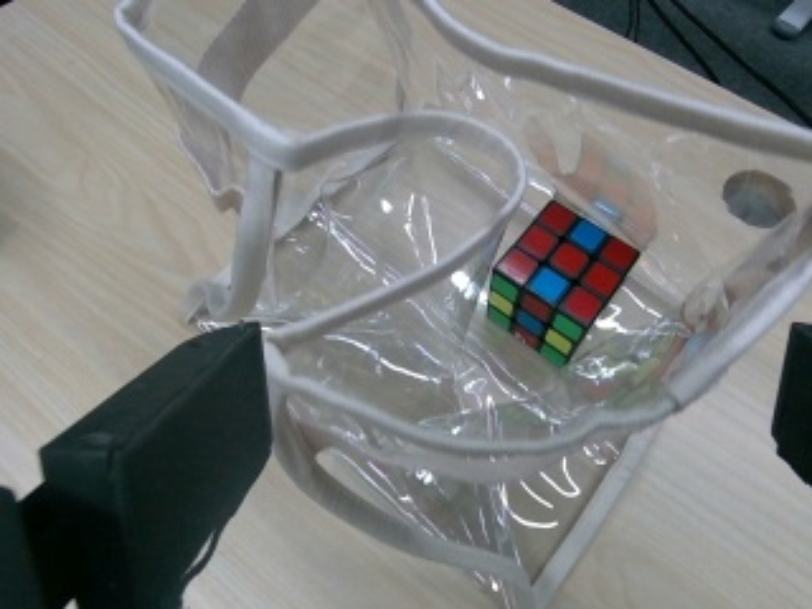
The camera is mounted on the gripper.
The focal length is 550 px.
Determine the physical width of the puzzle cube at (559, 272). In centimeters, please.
about 5.6 centimeters
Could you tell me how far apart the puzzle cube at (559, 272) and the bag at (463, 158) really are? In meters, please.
about 0.132 meters
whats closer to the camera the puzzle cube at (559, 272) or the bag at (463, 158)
the puzzle cube
